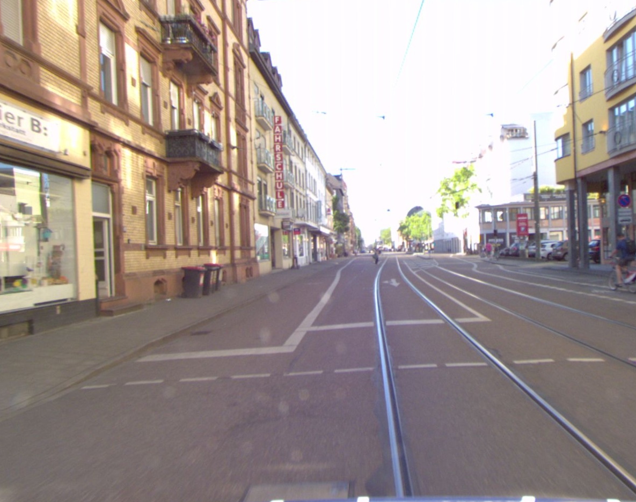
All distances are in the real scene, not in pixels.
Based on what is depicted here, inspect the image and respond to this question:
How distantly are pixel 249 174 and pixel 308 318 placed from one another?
16.4 meters

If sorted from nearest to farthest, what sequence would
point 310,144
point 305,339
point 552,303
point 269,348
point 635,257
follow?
point 269,348
point 305,339
point 552,303
point 635,257
point 310,144

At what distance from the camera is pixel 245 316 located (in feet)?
46.3

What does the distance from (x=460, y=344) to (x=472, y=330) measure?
1.27 meters

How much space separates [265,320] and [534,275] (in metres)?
16.3

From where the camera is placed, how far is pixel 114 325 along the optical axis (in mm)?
11721

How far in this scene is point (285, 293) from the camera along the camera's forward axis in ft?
68.3

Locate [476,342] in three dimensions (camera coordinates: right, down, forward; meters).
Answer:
(2.69, 1.54, 7.96)

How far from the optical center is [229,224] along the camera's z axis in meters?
23.6

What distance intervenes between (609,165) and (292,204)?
84.6 ft

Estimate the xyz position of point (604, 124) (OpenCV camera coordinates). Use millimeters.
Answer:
(13633, -5962, 21950)

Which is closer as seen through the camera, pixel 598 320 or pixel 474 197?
pixel 598 320

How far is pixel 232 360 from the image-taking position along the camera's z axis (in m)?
8.22

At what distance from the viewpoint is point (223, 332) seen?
38.1 ft

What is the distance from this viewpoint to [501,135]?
66.0 meters

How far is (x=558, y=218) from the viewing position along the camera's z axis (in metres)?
58.2

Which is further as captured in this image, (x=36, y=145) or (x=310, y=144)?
(x=310, y=144)

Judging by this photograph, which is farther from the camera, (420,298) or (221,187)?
(221,187)

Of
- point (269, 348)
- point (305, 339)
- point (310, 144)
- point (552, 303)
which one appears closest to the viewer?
point (269, 348)

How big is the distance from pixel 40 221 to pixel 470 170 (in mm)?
71524

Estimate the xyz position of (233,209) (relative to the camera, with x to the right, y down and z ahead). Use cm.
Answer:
(-391, -198, 2387)

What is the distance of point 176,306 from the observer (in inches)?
599

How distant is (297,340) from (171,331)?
321cm
